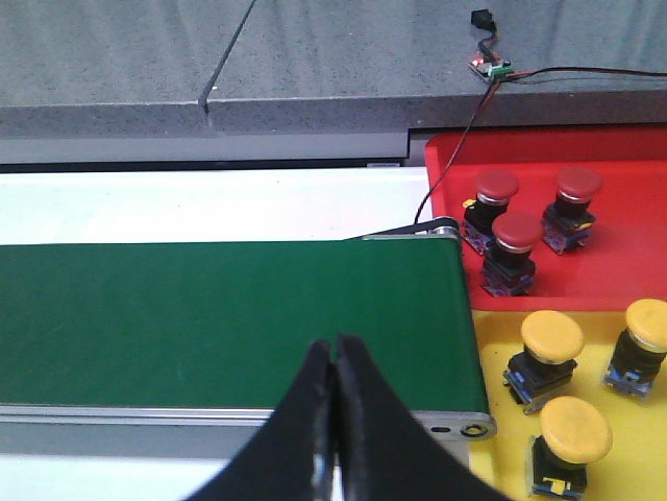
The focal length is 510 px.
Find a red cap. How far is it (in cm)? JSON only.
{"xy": [496, 183], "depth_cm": 44.1}
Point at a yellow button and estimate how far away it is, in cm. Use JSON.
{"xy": [575, 430], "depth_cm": 28.4}
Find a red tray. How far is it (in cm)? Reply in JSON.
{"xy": [619, 268], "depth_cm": 45.8}
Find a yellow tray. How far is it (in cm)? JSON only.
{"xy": [628, 475], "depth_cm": 33.4}
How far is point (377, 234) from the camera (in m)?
0.431
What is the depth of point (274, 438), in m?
0.076
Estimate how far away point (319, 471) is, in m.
0.068
